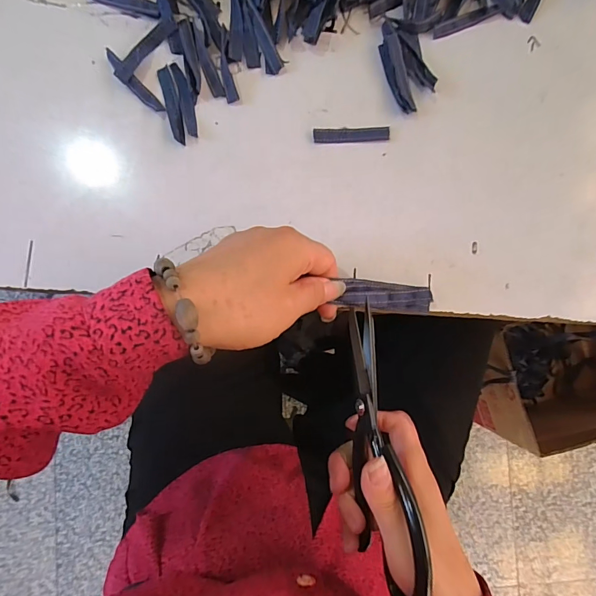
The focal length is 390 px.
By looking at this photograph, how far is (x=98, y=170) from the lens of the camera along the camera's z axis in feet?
0.947

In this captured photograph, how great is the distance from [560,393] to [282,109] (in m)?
1.141

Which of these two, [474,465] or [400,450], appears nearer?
[400,450]

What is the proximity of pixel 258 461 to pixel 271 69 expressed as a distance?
389mm

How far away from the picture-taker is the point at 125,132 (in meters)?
0.291

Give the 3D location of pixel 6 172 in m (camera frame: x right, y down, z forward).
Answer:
(-0.212, -0.092, 0.286)

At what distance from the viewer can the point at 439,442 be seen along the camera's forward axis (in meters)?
0.522

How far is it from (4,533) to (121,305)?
1.215m

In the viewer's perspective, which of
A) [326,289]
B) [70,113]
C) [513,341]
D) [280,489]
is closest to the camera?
[326,289]

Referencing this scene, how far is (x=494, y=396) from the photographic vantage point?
887 mm

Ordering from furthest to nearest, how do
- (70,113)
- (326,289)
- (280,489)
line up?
(280,489), (70,113), (326,289)

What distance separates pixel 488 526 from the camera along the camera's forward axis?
1058mm

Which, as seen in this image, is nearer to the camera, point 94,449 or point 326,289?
point 326,289

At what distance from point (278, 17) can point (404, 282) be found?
8.69 inches

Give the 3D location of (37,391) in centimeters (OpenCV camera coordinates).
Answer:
(-12.0, 4.3, 18.2)

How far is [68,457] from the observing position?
1.022 meters

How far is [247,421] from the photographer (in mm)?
596

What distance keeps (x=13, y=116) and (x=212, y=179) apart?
150 millimetres

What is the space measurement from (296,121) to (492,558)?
4.027 feet

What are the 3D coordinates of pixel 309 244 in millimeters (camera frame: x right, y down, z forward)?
(6, -32, 232)

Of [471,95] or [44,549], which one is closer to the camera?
[471,95]

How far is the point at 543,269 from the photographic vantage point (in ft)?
0.989

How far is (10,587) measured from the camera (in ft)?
3.288
